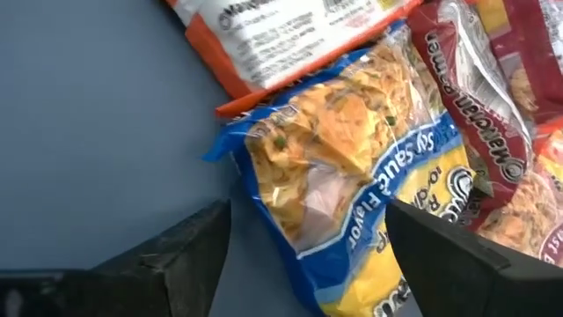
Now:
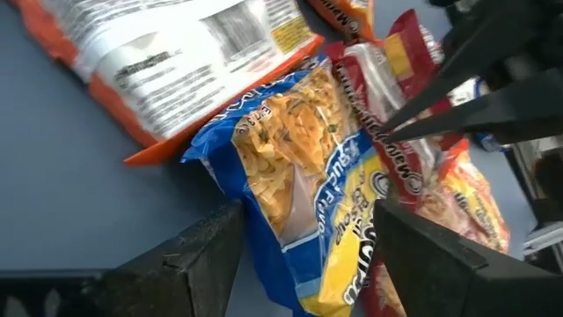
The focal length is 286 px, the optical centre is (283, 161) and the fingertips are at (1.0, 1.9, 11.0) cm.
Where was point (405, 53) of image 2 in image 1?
[503, 4]
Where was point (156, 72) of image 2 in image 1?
[259, 15]
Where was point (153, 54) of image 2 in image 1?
out of view
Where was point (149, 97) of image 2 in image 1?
[250, 41]
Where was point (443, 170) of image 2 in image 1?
[537, 148]
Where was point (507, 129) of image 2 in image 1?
out of view
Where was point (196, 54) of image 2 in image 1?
out of view
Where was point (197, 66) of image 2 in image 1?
[299, 13]
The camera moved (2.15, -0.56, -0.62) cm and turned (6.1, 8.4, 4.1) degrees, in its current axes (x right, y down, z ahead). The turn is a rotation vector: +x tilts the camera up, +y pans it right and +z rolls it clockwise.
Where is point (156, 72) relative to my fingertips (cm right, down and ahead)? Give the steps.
Same point in image 1: (259, 15)
Lens distortion: small
With the camera's turn undone = (259, 15) rotated by (-6.1, -8.4, -4.1) degrees = (209, 52)
Shift in x = 209 − 156 = 53 px
Pixels from centre = 209 − 283 = -74 px
Depth = (focal length × move right − pixels from centre × move ahead) / shift = (286 × 2.15 − (-74) × (-0.62)) / 53 = (614.9 − 45.88) / 53 = 569.02 / 53 = 10.7 cm
Right of the camera = (x − centre x) × depth / focal length = (156 − 283) × 10.7 / 286 = -4.8 cm
Down from the camera = (y − centre y) × depth / focal length = (72 − 161) × 10.7 / 286 = -3.3 cm
From the fingertips = (right, down, depth) − fingertips = (-4.8, -3.3, 10.7) − (1.0, 1.9, 11.0) = (-5.8, -5.2, -0.3) cm
Between the fingers? no
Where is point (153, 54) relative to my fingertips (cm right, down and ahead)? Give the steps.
Same point in image 1: out of view, so can't triangulate
Depth ≈ 10.7 cm
Right of the camera = (x − centre x) × depth / focal length = (153 − 283) × 10.7 / 286 = -4.9 cm
Down from the camera = (y − centre y) × depth / focal length = (54 − 161) × 10.7 / 286 = -4.0 cm
From the fingertips = (right, down, depth) − fingertips = (-4.9, -4.0, 10.7) − (1.0, 1.9, 11.0) = (-5.9, -5.9, -0.3) cm
Between the fingers? no
